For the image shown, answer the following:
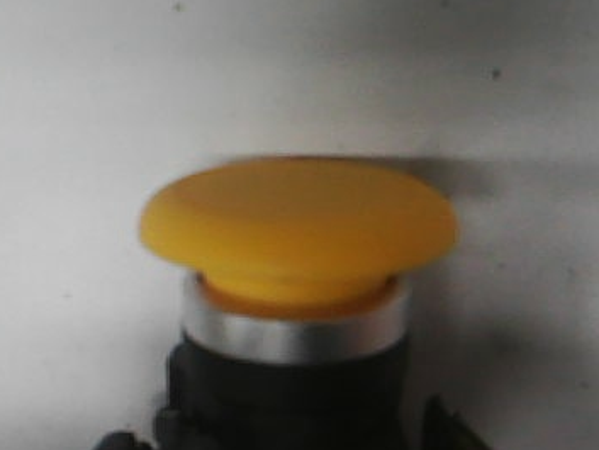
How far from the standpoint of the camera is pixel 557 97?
0.113m

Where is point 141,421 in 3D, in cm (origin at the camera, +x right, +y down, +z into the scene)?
(-2.5, 3.1, 12.9)

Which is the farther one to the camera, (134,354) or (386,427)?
(134,354)

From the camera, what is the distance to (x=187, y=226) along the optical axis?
9.4 cm

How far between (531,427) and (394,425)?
1.05 inches

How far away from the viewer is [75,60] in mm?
118

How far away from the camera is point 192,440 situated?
0.104 meters

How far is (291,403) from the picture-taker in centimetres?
9.5

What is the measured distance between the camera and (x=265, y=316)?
0.093 metres

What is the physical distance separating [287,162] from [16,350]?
0.175 ft

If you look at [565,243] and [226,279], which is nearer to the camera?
[226,279]

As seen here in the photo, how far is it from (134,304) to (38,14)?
0.142 feet

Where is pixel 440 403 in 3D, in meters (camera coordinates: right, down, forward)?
(0.020, 0.026, 0.120)

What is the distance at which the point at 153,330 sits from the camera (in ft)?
0.411

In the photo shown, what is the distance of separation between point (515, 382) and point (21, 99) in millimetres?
82

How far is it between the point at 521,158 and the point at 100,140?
0.059 metres

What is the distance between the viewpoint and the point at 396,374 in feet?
0.335

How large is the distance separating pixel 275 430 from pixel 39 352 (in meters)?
0.049

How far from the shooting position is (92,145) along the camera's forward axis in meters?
0.120

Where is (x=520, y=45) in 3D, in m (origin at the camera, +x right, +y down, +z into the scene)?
(0.029, -0.023, 0.112)

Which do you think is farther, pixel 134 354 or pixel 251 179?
pixel 134 354
